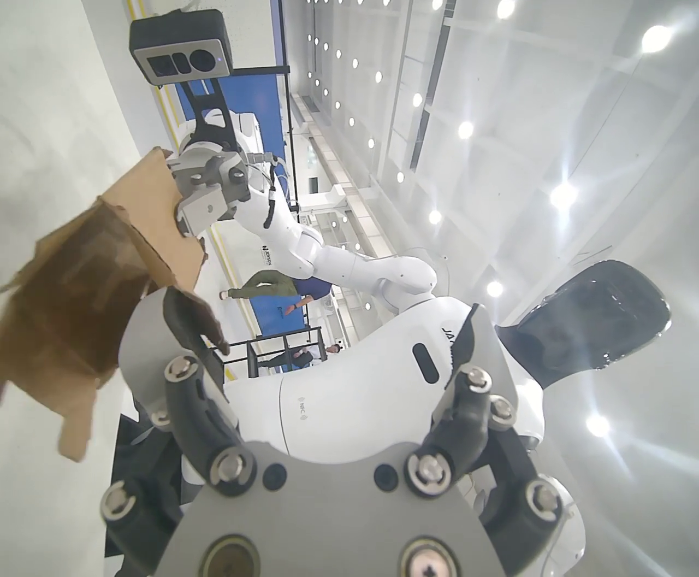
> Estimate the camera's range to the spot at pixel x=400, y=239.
590.5 centimeters
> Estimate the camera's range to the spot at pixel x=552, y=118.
306.1 centimeters
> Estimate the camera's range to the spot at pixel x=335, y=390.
46.3 centimeters
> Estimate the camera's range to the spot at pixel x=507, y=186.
377.9 centimeters
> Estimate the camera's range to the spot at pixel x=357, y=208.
658.1 centimeters
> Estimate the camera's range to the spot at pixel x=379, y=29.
478.7 centimeters
